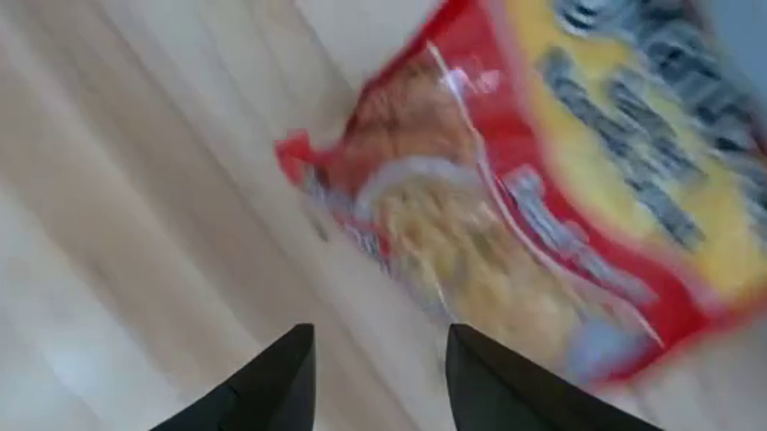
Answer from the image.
Query: My fingers need to get to the red Maruchan packet. Left or right, up or down, forward or back, by how much each? Give it in millimeters. Answer in a sentence.
Result: That's 47 millimeters to the right, 33 millimeters up and 35 millimeters forward.
